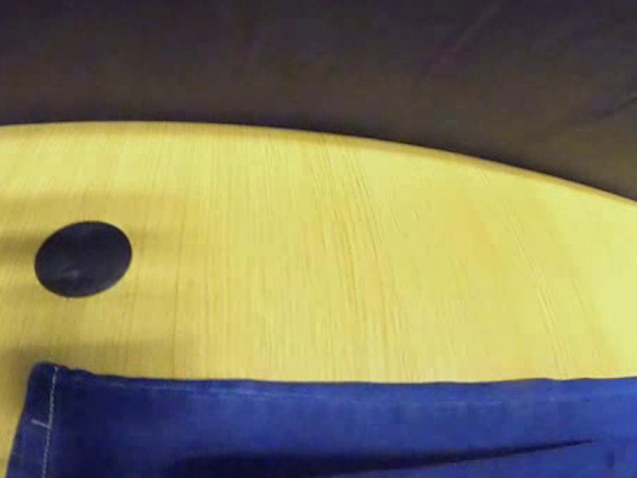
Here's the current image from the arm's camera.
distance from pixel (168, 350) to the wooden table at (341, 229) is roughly 13.4 centimetres
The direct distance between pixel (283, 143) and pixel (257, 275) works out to 12.3 centimetres.
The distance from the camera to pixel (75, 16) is 18.6 centimetres.
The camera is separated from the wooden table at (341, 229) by 27.8 centimetres.
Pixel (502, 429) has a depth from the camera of 20.5 centimetres.
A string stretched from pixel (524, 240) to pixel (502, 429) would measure 17.5 centimetres.
